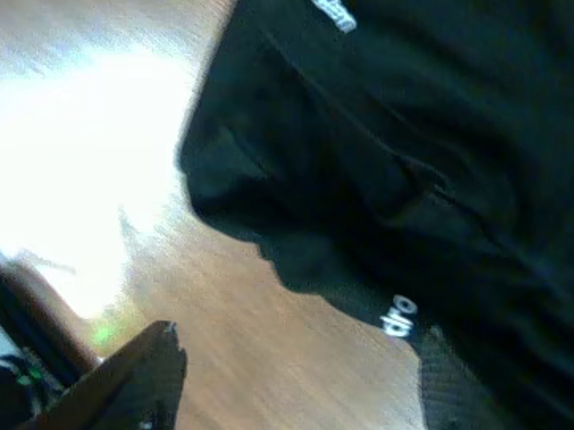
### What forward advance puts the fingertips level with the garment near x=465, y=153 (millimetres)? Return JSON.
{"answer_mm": 149}

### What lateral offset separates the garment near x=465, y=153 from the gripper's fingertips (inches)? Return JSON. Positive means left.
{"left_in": -3.0}

